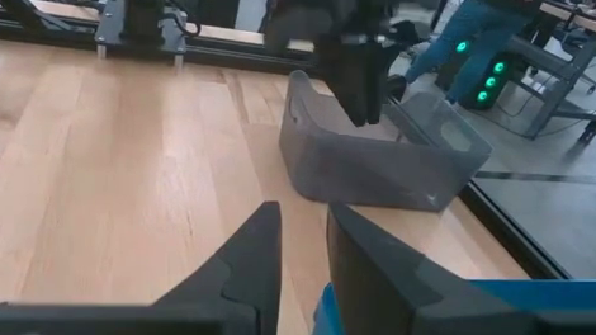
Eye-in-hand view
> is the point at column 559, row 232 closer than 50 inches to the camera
nope
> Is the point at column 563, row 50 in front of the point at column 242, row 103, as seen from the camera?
nope
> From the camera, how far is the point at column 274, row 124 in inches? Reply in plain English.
About 20.7 inches from the camera.
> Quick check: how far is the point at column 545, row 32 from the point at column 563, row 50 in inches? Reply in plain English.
Looks like 7.1 inches.
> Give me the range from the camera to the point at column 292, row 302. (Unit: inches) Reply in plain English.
12.1 inches, roughly.
